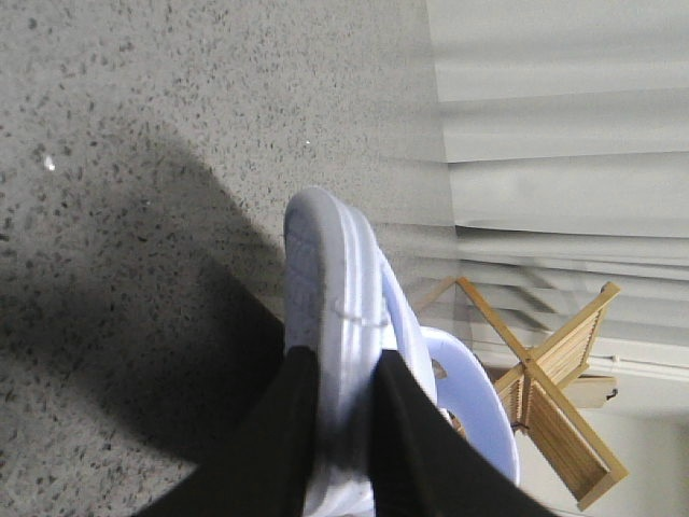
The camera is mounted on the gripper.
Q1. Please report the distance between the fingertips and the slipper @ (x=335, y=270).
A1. The gap is 2.7 centimeters.

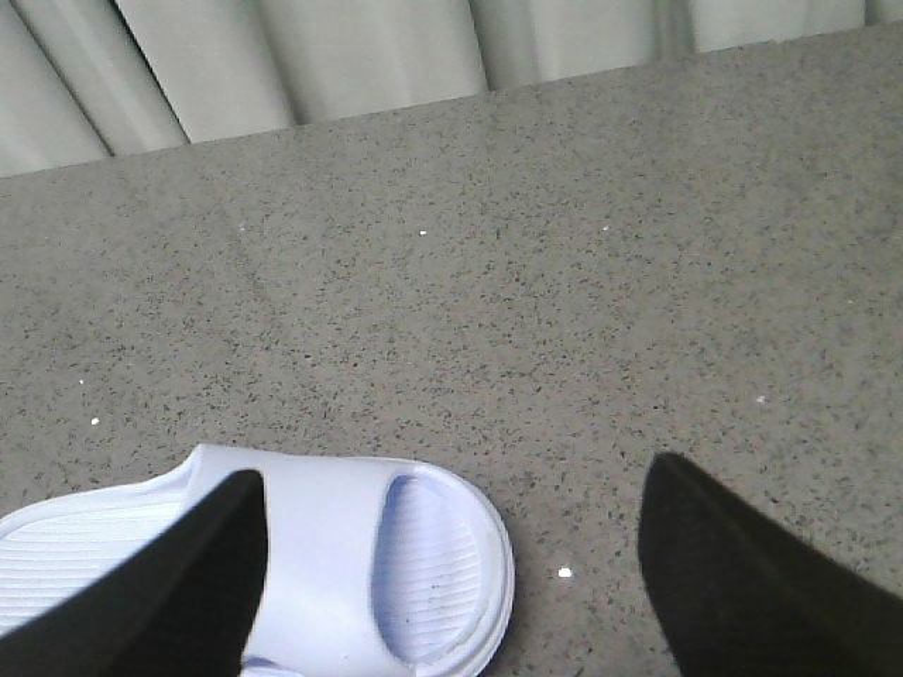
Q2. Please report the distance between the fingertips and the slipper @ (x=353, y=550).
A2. The gap is 14.8 centimeters.

